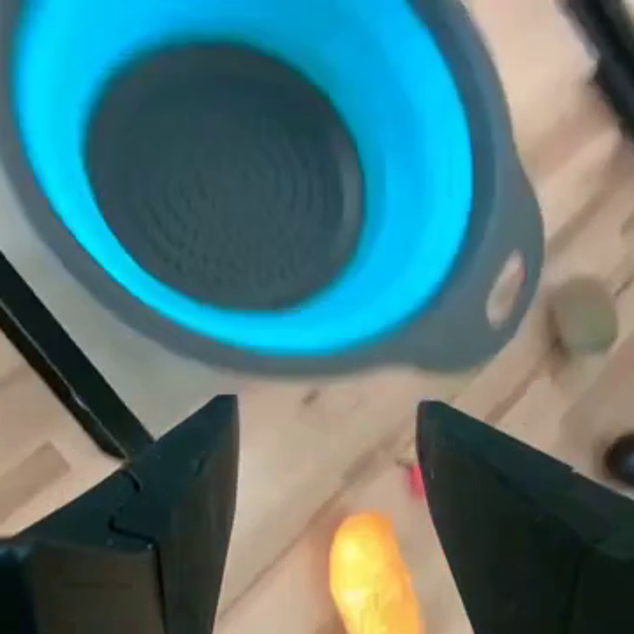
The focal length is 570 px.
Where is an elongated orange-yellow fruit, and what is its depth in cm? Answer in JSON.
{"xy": [368, 573], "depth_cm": 37.7}
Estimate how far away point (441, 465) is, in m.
0.094
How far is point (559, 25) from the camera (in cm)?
60.1
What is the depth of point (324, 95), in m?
0.288
